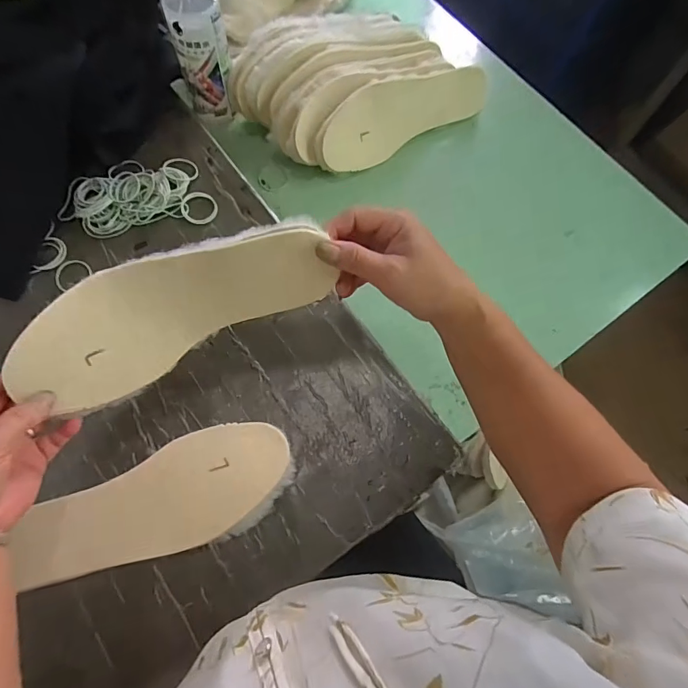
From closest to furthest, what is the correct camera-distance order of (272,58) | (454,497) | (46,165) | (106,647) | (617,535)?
(617,535) → (106,647) → (46,165) → (272,58) → (454,497)

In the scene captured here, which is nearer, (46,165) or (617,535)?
(617,535)

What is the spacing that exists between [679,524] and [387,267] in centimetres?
25.3

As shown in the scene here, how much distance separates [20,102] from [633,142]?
1482mm

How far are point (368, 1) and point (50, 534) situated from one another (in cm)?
88.3

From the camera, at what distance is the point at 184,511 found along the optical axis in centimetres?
40.0

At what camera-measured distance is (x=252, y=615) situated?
31.6cm

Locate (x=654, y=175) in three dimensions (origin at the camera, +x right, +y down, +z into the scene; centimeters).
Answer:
(95.1, -51.5, 132.8)

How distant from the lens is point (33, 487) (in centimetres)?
35.3

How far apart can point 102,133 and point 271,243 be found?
12.19 inches

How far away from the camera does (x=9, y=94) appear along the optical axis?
1.686 feet

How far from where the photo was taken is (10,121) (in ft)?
1.63

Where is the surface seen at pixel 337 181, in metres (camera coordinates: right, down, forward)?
(-0.009, -0.230, 0.615)

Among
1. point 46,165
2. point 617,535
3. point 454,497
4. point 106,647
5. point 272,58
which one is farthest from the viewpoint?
point 454,497

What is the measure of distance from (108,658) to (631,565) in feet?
1.34

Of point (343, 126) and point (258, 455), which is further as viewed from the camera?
point (343, 126)

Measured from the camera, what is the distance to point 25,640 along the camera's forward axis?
0.35 metres

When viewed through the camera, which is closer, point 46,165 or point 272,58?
point 46,165

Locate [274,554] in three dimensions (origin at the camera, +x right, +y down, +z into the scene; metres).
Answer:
(-0.064, 0.195, 0.401)

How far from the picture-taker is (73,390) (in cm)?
35.6

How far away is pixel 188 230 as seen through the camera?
514 mm

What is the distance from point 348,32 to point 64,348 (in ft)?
1.80

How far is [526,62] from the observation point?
1323mm
